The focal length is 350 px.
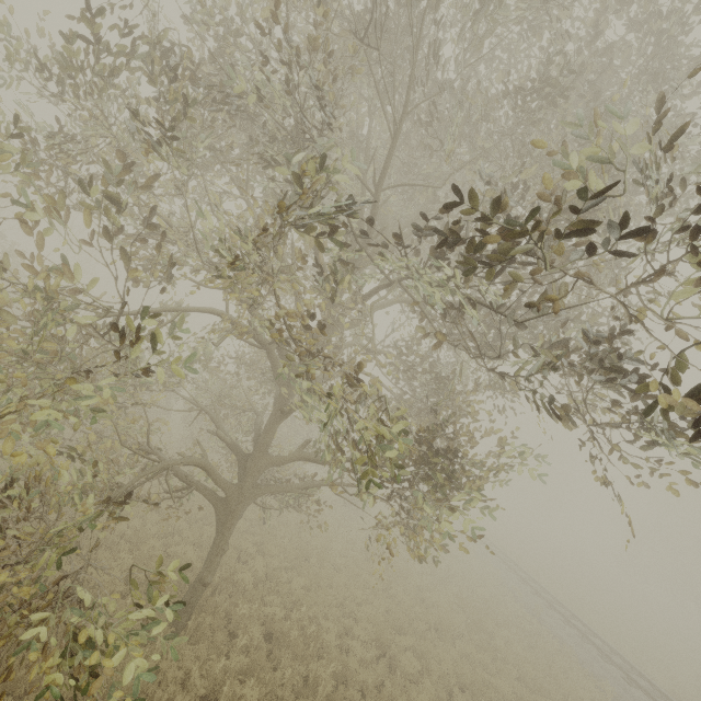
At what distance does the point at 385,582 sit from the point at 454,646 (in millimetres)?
3102

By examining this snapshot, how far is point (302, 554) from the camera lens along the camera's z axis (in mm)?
13117

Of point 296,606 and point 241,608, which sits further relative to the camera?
point 296,606

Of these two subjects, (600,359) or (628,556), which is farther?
(628,556)

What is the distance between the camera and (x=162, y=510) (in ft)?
39.7

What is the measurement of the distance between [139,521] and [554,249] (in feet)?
42.1

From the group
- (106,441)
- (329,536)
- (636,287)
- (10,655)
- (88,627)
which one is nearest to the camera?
(636,287)

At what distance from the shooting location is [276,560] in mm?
11898

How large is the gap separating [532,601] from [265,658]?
19196 mm

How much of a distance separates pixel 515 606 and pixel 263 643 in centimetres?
1655

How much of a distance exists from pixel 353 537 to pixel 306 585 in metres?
6.22

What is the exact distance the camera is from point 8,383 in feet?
11.1

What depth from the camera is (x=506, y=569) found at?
23844 mm

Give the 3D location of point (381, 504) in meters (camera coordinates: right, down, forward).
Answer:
(2.34, 11.53, 26.27)

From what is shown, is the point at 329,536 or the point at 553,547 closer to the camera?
the point at 329,536

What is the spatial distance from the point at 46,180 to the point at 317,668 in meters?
10.5

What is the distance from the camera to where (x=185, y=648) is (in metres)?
7.45

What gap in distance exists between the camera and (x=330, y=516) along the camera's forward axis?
61.1 feet

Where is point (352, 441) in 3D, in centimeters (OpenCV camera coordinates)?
(3, 141, 539)

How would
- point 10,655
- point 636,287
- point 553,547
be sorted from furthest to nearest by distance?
point 553,547, point 10,655, point 636,287

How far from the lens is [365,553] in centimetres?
1616

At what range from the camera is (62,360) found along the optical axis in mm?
4930

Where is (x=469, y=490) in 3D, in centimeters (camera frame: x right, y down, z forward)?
(189, 222, 558)
